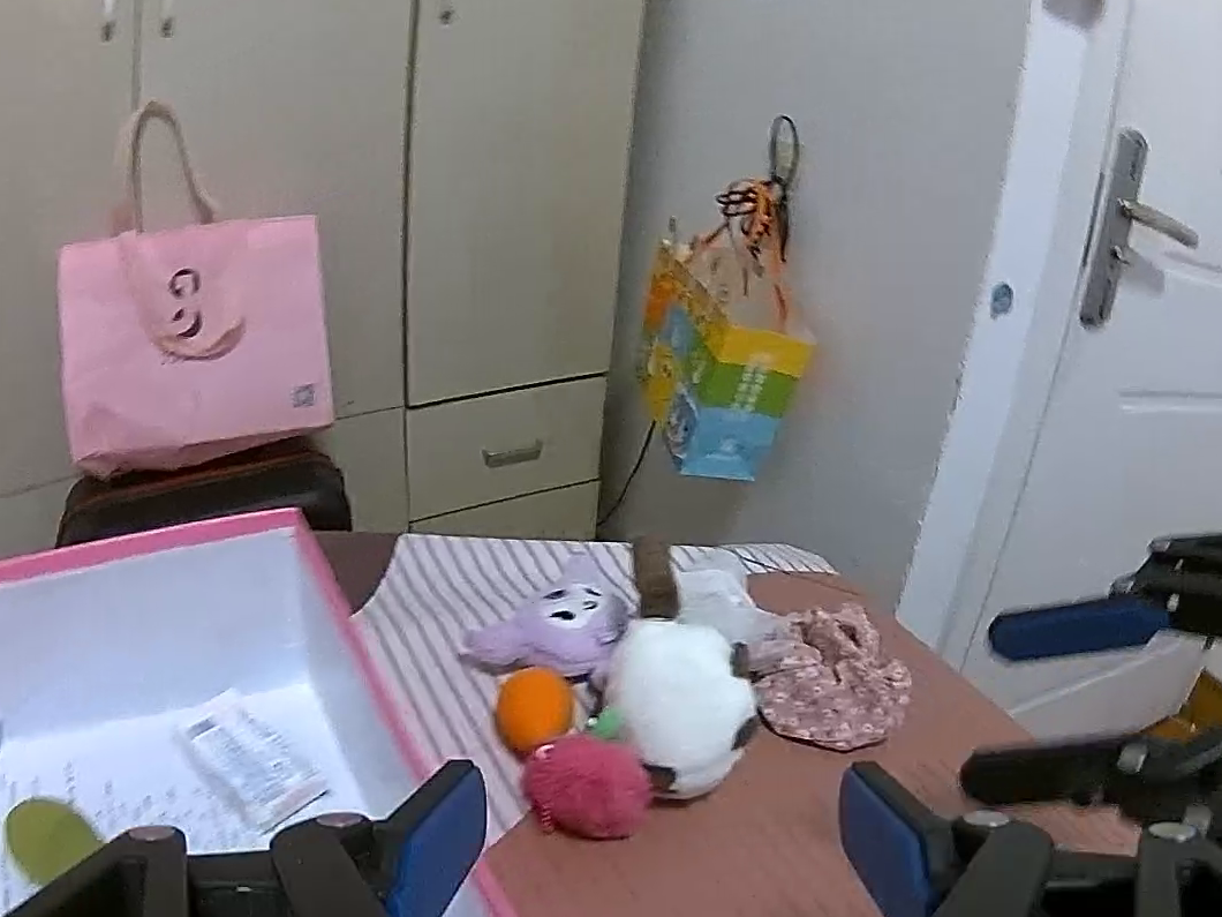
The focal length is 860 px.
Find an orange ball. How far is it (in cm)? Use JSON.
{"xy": [536, 711], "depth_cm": 41.3}
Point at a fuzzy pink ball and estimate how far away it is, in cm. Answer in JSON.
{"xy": [588, 789], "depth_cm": 36.0}
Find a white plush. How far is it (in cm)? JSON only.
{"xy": [685, 715], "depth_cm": 38.6}
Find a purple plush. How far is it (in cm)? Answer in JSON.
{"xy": [558, 633], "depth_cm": 46.8}
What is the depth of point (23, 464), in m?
0.857
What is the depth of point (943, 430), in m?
0.824
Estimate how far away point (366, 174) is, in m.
0.964
